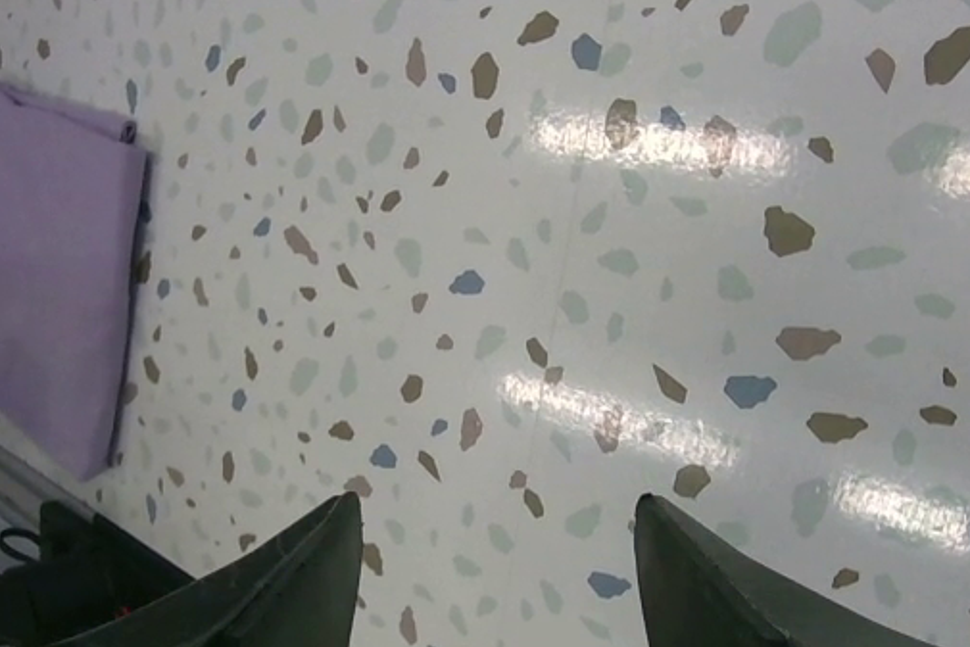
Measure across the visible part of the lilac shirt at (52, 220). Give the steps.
True span: about 25.1 cm
Edges: (41, 446), (59, 99)
Span in pixels = sqrt((59 - 41)^2 + (446 - 99)^2) = 347 px
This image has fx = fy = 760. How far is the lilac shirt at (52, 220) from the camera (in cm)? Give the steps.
Distance from the camera = focal length * true span / span in pixels = 760 * 25.1 / 347 = 55.0 cm
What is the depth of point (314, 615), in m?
0.11
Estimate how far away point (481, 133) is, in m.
0.33
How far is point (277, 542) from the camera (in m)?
0.11
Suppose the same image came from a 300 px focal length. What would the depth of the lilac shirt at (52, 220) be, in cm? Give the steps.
Distance from the camera = focal length * true span / span in pixels = 300 * 25.1 / 347 = 21.7 cm
